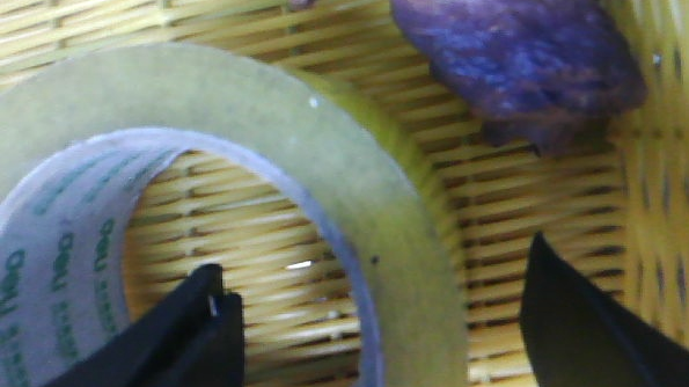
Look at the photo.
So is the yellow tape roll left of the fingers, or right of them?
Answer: Left
